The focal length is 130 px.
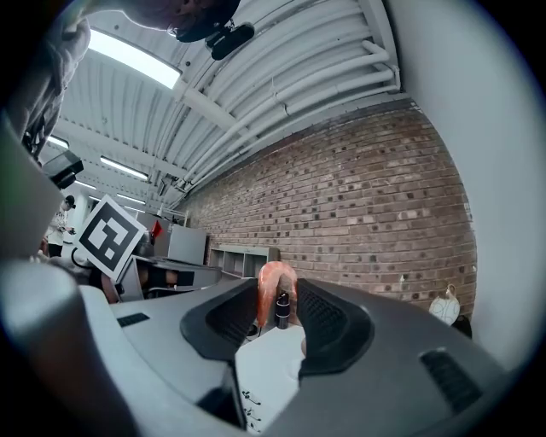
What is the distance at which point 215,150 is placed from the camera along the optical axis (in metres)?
1.478

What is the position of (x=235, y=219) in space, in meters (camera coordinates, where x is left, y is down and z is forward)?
(0.481, 0.029, 1.476)

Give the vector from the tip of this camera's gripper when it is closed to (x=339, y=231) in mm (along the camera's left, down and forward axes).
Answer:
(-414, 40, 680)

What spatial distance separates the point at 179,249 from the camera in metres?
1.386

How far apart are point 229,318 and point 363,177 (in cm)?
98.7

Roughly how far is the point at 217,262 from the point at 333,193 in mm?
1380

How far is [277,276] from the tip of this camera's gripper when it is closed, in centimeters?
1.6

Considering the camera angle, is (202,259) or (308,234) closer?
(308,234)

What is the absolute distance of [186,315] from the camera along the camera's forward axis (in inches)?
1.77

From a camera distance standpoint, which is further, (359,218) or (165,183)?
(165,183)

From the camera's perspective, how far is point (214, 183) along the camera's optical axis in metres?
2.152

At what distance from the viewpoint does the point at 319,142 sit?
103.3 centimetres

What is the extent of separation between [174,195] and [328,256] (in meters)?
4.118

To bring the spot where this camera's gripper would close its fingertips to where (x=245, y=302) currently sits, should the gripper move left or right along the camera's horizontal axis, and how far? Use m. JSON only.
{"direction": "left", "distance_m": 0.018}

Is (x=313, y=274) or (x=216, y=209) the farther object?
(x=216, y=209)

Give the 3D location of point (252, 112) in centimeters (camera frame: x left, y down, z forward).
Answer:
(22.5, -98.7, 100.9)

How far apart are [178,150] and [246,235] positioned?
215.6cm

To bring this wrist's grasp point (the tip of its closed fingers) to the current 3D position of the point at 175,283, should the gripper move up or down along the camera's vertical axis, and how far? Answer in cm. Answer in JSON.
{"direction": "down", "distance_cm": 2.9}

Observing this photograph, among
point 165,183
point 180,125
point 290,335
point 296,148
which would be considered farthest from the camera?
point 165,183

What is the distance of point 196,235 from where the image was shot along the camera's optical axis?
5.284 ft

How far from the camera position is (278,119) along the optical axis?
1.055 metres

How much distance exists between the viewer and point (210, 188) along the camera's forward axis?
220.6 centimetres

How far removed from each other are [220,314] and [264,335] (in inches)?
35.22

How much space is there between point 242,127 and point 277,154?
1.544 feet

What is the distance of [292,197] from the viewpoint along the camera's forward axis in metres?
1.071

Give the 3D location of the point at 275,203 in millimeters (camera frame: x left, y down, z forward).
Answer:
(16, -126, 1171)

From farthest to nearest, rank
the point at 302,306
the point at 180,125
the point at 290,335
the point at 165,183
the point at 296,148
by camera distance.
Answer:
the point at 165,183, the point at 180,125, the point at 296,148, the point at 290,335, the point at 302,306
